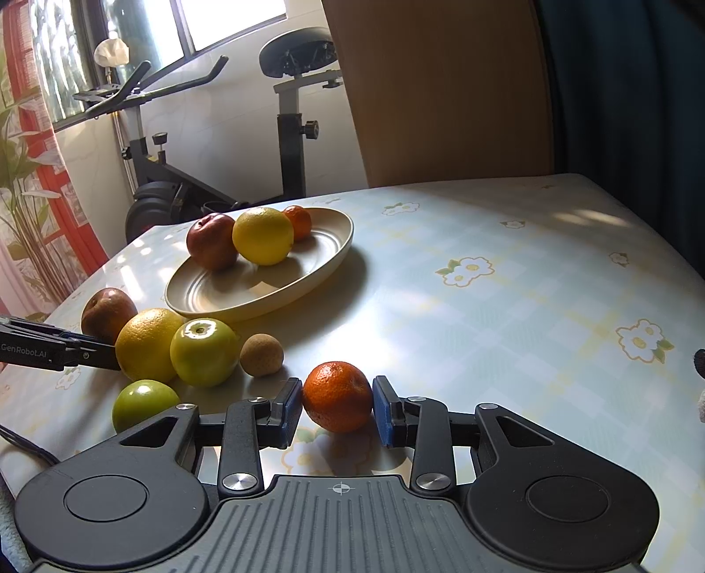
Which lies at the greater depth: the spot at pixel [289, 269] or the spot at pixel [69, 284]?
spot at pixel [69, 284]
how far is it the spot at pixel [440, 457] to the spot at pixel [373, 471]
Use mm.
87
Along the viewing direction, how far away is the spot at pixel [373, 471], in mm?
140
